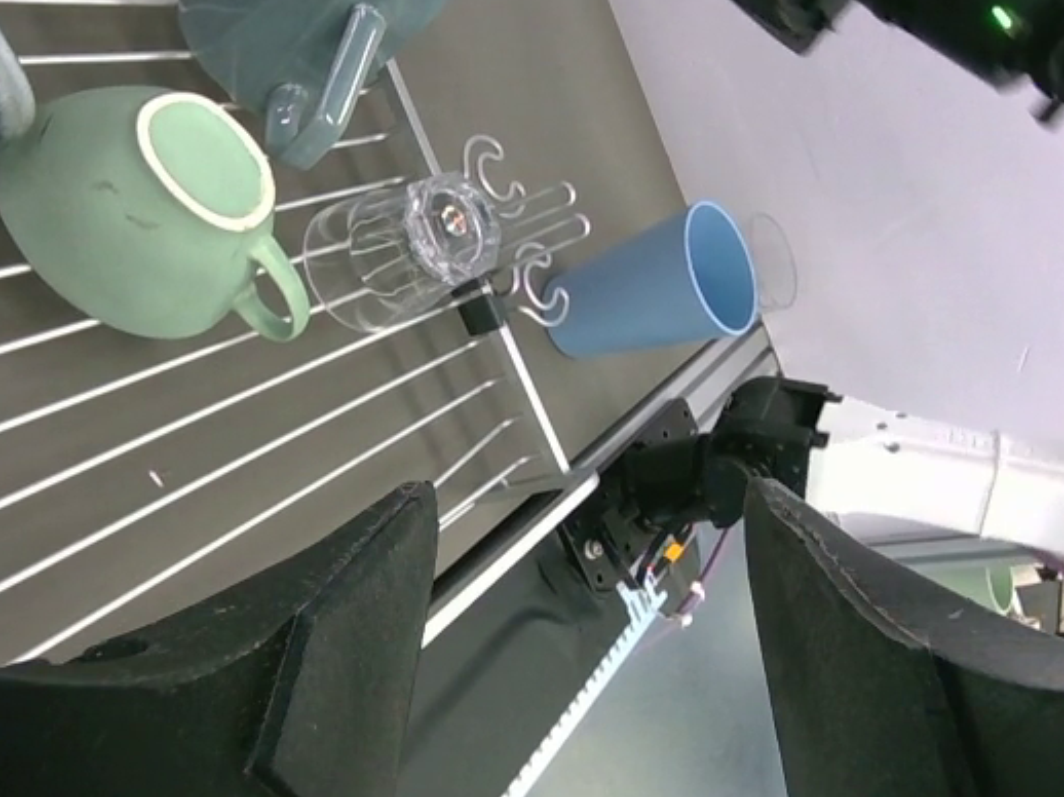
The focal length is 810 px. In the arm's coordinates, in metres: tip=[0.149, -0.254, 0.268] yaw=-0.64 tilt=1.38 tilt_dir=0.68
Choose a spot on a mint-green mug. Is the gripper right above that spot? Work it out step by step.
Mint-green mug: pixel (136, 194)
Spot straight below the gripper: (68, 607)
Gap right in the image ≈ -0.041 m (measured parallel to the ground, though from here the point appears right of the landing spot)
Gap up in the image ≈ 0.118 m
Image right, in the arm's axes = (cos(yaw), sin(yaw)) = (cos(-0.64), sin(-0.64)) = (0.802, -0.597)
Image up, in the arm's axes = (-sin(yaw), cos(yaw)) = (0.597, 0.802)
Move = gap right * image right + gap up * image up = -0.041 * (0.802, -0.597) + 0.118 * (0.597, 0.802) = (0.038, 0.119) m
Target = tip + move = (0.149, -0.254) + (0.038, 0.119) = (0.187, -0.135) m
Distance to move = sqrt(0.038^2 + 0.119^2) = 0.125 m
Lined up (within 0.02 m)? 0.125 >= 0.02, so no
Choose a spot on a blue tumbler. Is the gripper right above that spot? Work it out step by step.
Blue tumbler: pixel (676, 282)
Spot straight below the gripper: (68, 607)
Gap right in the image ≈ 0.245 m
Gap up in the image ≈ 0.206 m
Image right, in the arm's axes = (cos(yaw), sin(yaw)) = (cos(-0.64), sin(-0.64)) = (0.802, -0.597)
Image up, in the arm's axes = (-sin(yaw), cos(yaw)) = (0.597, 0.802)
Move = gap right * image right + gap up * image up = 0.245 * (0.802, -0.597) + 0.206 * (0.597, 0.802) = (0.319, 0.019) m
Target = tip + move = (0.149, -0.254) + (0.319, 0.019) = (0.468, -0.235) m
Distance to move = sqrt(0.319^2 + 0.019^2) = 0.320 m
Lined up (within 0.02 m)? 0.320 >= 0.02, so no
